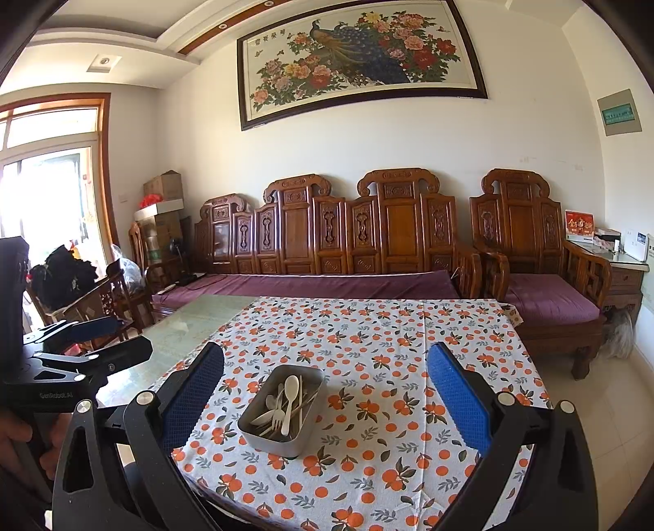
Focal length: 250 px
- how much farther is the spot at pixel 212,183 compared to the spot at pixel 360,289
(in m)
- 0.59 m.
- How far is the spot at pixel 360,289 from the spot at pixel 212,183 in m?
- 1.58 m.
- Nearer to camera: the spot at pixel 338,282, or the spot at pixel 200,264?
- The spot at pixel 338,282.
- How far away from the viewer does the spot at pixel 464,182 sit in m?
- 1.33 m.
